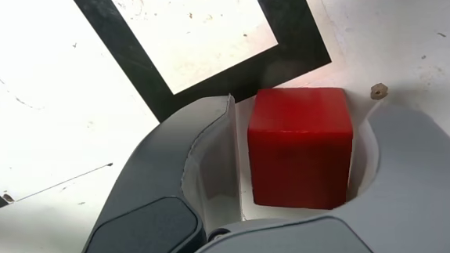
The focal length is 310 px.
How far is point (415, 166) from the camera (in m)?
0.074
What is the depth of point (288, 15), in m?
0.132
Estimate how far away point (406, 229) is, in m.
0.059
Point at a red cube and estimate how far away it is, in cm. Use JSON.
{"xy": [300, 146], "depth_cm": 11.5}
